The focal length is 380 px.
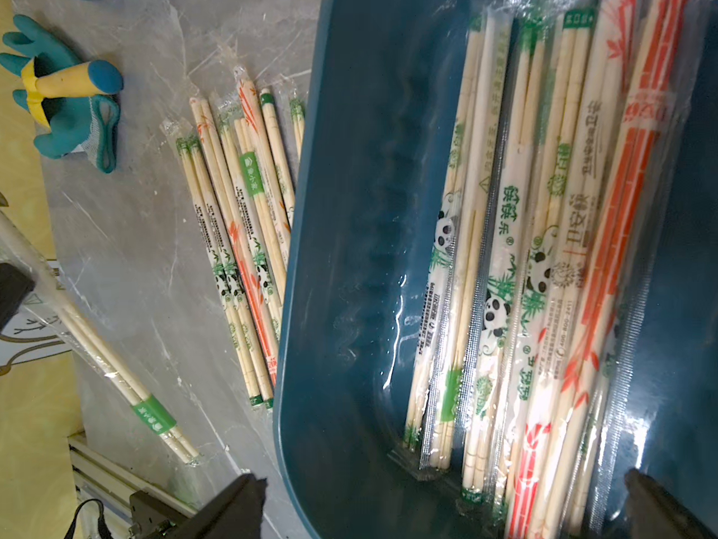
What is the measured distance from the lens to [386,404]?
8.18 inches

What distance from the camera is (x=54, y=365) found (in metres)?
0.60

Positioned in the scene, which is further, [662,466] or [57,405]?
[57,405]

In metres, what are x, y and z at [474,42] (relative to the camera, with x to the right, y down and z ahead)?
(0.053, -0.097, 0.167)

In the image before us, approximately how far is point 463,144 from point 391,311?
0.09 metres

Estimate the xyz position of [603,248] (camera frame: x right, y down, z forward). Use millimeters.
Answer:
(89, -7, 124)

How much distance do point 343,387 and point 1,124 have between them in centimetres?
59.6

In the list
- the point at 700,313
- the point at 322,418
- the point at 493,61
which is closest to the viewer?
the point at 700,313

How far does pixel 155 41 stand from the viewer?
34.4cm

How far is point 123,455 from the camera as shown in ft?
1.63

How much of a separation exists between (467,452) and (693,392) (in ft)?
0.33

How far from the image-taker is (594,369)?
130 millimetres

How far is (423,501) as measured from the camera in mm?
182

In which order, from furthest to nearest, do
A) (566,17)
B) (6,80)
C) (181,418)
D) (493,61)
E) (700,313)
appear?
(6,80), (181,418), (493,61), (566,17), (700,313)

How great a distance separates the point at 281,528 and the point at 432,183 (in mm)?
274

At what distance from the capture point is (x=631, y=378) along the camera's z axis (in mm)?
130

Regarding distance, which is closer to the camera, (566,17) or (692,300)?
(692,300)

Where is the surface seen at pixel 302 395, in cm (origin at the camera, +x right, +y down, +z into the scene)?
(-2.4, 5.3, 17.7)

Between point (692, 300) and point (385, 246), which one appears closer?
point (692, 300)

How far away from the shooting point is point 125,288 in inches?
17.16

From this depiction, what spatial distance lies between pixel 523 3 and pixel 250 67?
0.18 metres

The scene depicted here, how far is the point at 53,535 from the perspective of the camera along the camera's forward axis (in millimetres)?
602

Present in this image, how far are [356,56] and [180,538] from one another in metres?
0.14
